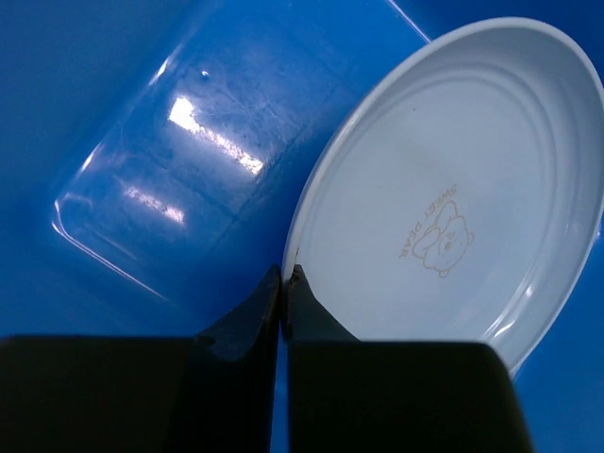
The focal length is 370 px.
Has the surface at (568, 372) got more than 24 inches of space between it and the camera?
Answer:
no
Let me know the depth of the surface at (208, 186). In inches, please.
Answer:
8.5 inches
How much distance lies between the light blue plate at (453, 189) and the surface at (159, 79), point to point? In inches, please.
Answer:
6.6 inches
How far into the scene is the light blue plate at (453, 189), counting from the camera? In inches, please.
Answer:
6.8 inches
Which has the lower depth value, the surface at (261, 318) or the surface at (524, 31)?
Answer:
the surface at (261, 318)
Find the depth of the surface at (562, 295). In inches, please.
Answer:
8.2 inches
